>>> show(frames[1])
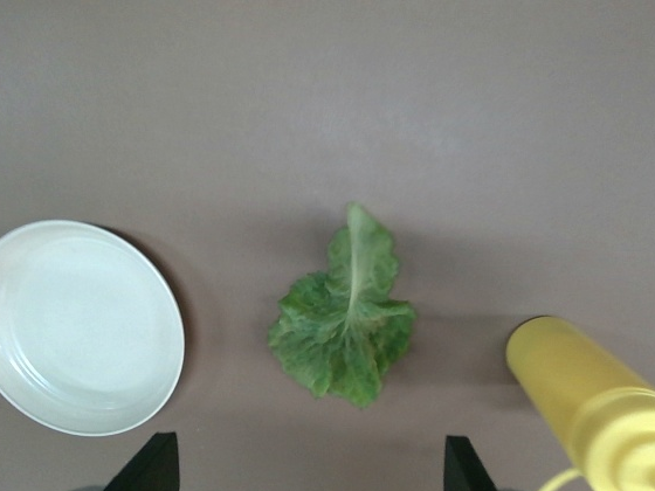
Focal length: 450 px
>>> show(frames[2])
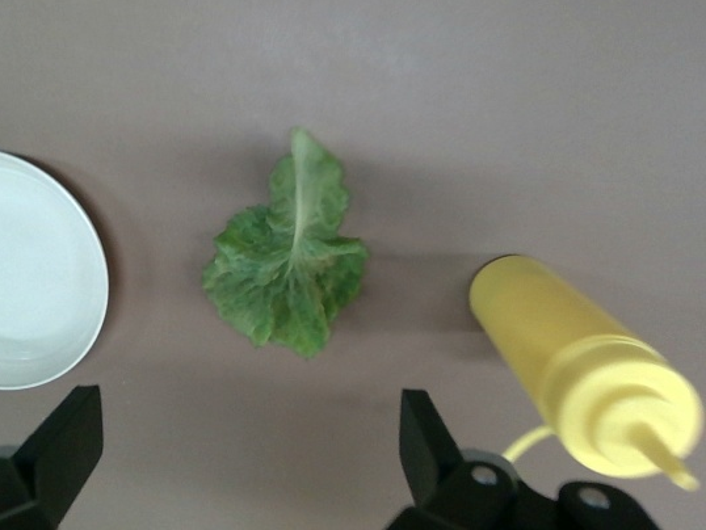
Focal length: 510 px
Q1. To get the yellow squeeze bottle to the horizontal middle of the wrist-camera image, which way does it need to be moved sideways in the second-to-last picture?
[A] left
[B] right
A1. [A] left

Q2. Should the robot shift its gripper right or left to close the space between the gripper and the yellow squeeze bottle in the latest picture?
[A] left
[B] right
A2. [B] right

